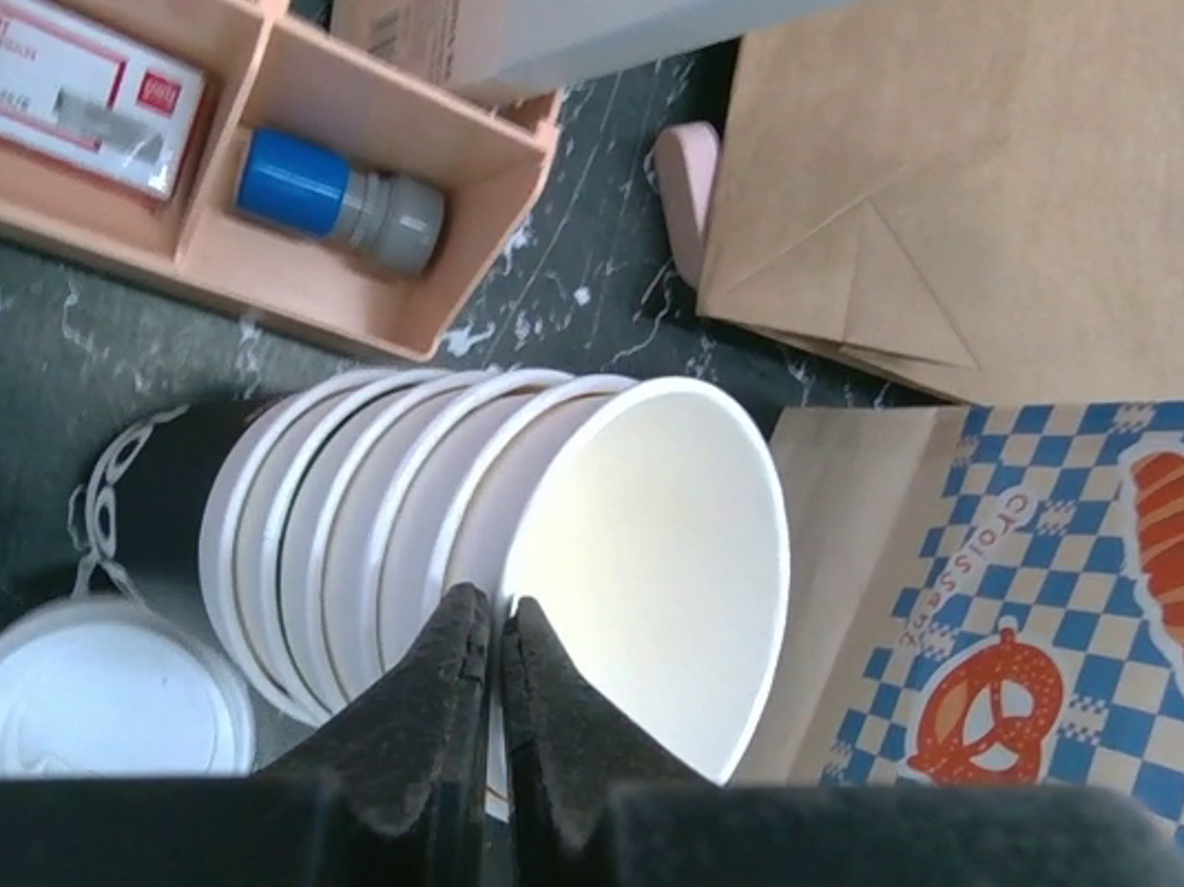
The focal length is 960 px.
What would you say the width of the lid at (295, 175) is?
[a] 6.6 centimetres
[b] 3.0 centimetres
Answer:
b
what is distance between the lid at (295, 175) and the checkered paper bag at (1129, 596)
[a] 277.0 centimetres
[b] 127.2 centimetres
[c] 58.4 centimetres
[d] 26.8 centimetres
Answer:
d
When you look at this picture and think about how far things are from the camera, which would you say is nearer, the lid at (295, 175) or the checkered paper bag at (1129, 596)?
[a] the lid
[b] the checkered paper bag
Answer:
b
